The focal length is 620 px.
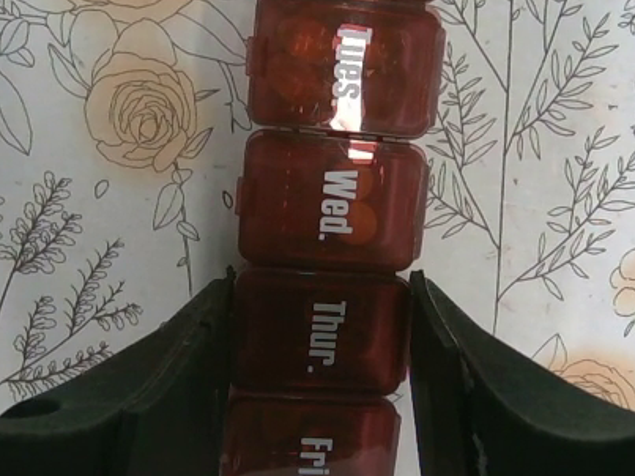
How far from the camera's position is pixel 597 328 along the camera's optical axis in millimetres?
167

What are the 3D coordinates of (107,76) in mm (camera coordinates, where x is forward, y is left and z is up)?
(143, 49, 38)

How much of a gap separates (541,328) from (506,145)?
5.0 cm

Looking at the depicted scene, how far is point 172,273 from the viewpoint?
0.501 feet

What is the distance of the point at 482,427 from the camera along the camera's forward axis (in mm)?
77

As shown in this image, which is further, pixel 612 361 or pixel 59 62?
pixel 612 361

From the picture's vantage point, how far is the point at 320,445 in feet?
0.46

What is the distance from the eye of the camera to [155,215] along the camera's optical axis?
0.491ft

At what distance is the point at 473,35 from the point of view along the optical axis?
0.15 meters

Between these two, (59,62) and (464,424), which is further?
(59,62)

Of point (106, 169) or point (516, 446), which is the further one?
point (106, 169)

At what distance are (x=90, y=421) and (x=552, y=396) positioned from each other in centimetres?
5.6

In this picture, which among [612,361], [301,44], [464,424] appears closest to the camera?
[464,424]

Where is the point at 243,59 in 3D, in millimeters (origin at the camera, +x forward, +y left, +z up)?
(145, 17, 42)

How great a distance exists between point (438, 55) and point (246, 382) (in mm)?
81

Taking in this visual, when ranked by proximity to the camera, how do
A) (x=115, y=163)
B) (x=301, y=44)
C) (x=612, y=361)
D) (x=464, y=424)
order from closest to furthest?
(x=464, y=424) < (x=301, y=44) < (x=115, y=163) < (x=612, y=361)

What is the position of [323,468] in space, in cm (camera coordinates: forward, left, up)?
(14.1, -0.1, -5.2)

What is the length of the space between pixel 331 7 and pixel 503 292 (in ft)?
0.28

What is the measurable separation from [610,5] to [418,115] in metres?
0.07

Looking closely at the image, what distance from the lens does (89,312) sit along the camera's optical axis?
0.15m

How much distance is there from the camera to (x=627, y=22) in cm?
15.2

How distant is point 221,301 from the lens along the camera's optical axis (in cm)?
12.8
